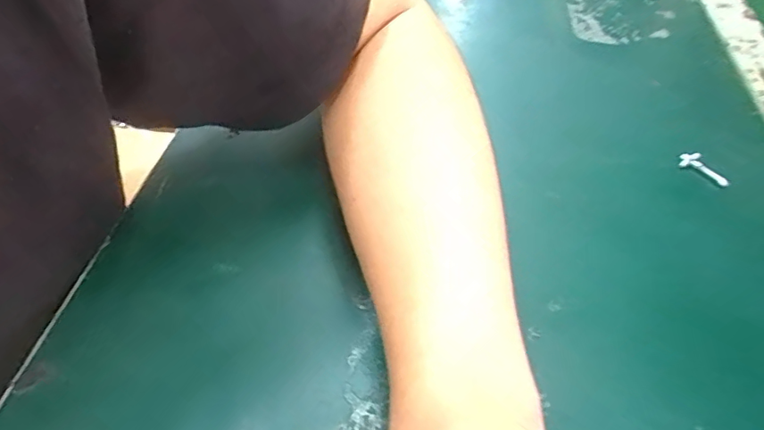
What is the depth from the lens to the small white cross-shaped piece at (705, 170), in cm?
32.7
